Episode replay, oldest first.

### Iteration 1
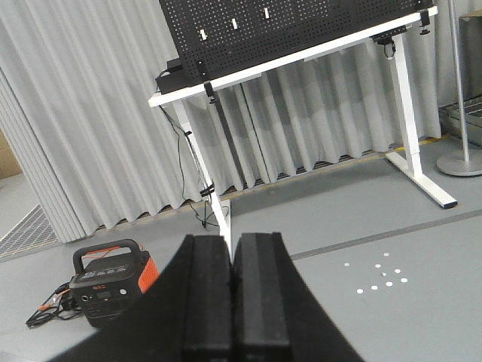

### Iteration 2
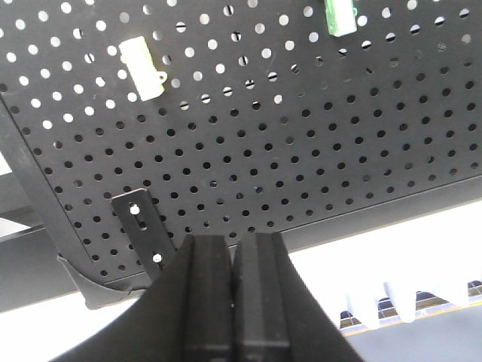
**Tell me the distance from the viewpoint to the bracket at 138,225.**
Roughly 0.29 m

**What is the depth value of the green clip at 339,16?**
Roughly 0.22 m

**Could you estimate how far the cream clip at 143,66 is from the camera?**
Roughly 0.23 m

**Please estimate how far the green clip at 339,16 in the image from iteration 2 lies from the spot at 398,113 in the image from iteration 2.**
Roughly 0.09 m

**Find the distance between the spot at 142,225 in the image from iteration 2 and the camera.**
Roughly 0.30 m

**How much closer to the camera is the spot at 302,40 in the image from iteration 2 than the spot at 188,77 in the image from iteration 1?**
1.27 m

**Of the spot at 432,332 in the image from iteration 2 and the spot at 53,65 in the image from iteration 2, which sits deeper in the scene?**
The spot at 432,332 in the image from iteration 2

